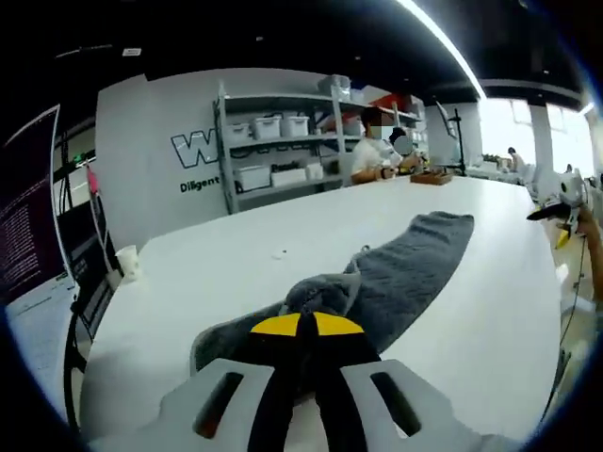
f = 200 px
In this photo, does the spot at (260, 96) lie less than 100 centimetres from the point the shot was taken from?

No.

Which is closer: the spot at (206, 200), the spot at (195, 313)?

spot at (195, 313)

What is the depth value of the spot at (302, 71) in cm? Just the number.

250

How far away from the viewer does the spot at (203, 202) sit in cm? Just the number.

227

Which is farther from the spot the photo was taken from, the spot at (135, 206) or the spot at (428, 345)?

spot at (135, 206)

